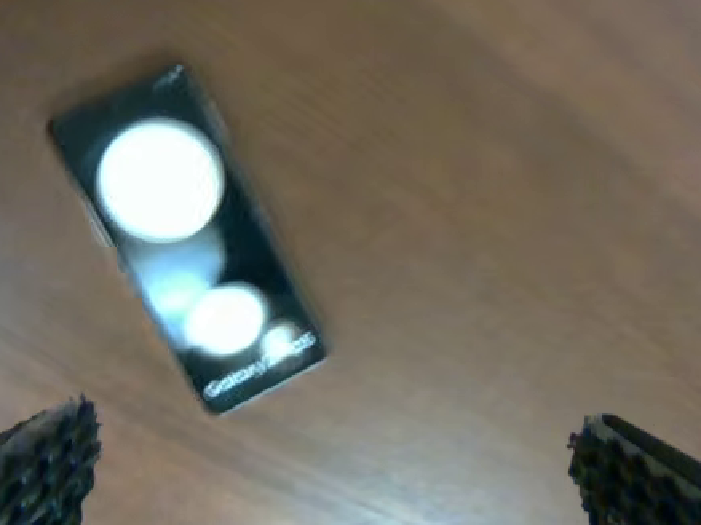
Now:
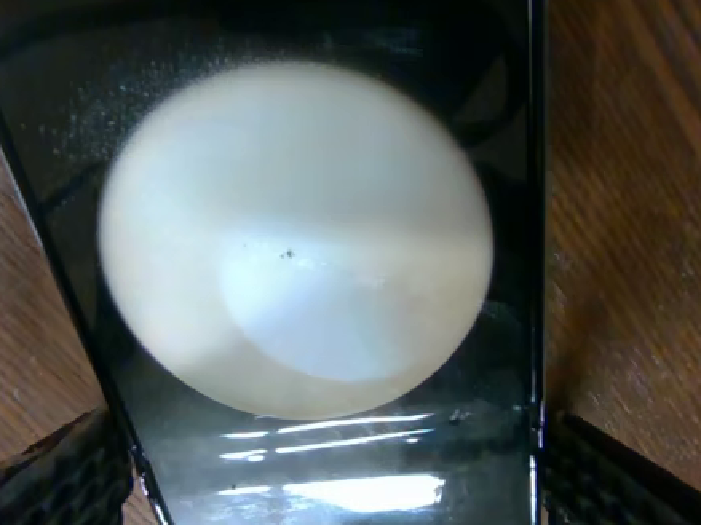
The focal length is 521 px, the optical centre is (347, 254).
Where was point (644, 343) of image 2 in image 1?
[286, 182]
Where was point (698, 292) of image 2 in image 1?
[293, 159]
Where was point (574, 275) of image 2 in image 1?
[249, 166]
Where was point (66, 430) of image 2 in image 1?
on the gripper
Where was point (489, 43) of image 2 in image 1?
[184, 105]
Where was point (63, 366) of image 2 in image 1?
[87, 257]
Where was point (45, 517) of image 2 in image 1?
on the gripper
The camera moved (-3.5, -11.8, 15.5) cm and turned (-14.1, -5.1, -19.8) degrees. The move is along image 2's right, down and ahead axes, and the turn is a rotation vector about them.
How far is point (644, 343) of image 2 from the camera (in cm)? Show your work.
In image 1: (286, 182)
Lens distortion: small
Corrected for the turn = (286, 182) rotated by (14.1, 5.1, 19.8) degrees = (382, 37)
Shift in y = 37 - 343 = -306 px
Pixels from centre = 37 - 254 = -217 px
Depth = (focal length * move down - pixels from centre * move ahead) / shift = (521 * (-11.8) - (-217) * 15.5) / (-306) = (-6147.8 - (-3363.5)) / (-306) = -2784.3 / (-306) = 9.1 cm
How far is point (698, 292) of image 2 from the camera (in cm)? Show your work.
In image 1: (293, 159)
Lens distortion: small
Corrected for the turn = (293, 159) rotated by (14.1, 5.1, 19.8) degrees = (398, 14)
Shift in x = 398 - 698 = -300 px
Pixels from centre = 398 - 347 = 51 px
Depth = (focal length * move right - pixels from centre * move ahead) / shift = (521 * (-3.5) - 51 * 15.5) / (-300) = (-1823.5 - 790.5) / (-300) = -2614 / (-300) = 8.7 cm
